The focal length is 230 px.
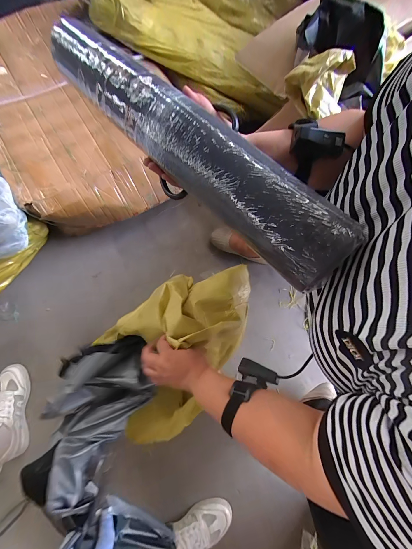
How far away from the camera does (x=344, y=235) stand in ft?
0.741

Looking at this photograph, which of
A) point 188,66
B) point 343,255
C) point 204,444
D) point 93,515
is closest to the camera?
point 343,255

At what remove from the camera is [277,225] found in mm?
246

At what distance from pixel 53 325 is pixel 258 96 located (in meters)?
1.082

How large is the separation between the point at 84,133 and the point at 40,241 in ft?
1.234

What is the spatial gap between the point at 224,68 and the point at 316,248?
825mm

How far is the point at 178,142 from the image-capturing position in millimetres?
301

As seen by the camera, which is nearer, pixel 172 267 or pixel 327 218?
pixel 327 218

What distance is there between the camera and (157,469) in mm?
779

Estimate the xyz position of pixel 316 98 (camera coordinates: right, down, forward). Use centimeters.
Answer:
(26.3, -42.2, 55.4)

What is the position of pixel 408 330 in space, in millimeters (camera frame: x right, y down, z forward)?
(149, 41, 170)

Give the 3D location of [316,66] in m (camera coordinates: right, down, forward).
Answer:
(0.244, -0.457, 0.510)

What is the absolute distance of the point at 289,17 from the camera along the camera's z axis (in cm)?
66.3

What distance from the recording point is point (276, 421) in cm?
32.8

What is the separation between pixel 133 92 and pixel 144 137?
0.187 ft

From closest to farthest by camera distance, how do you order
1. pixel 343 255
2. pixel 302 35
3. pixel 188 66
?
pixel 343 255
pixel 302 35
pixel 188 66

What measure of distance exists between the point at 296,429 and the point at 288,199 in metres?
0.298

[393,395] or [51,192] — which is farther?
[51,192]

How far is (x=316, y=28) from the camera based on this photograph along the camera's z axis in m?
0.608

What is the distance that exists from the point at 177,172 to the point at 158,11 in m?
0.796

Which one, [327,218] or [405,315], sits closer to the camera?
[405,315]

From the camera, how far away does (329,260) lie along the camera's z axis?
0.229 m

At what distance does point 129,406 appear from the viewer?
20.08 inches
